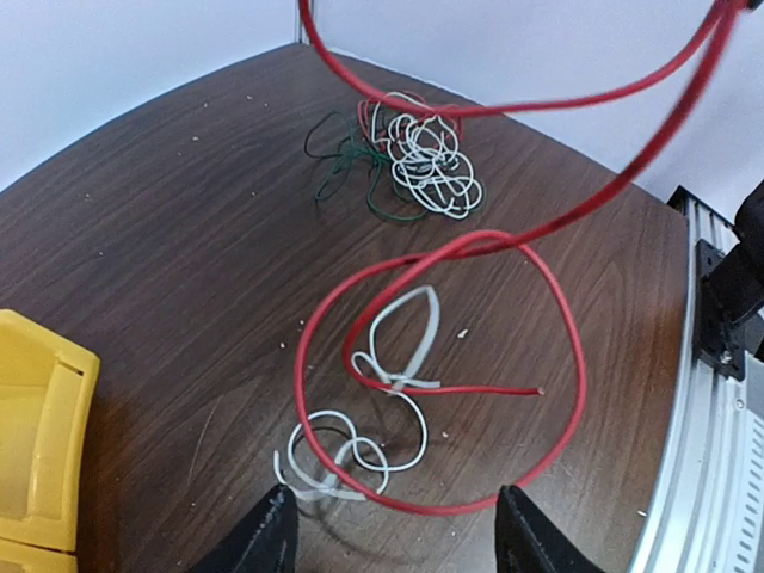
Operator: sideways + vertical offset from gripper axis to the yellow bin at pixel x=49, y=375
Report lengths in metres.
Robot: It's 0.21 metres to the left and 0.03 metres down.
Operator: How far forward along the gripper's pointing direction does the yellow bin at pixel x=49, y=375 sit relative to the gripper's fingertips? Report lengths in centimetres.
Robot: About 8 centimetres.
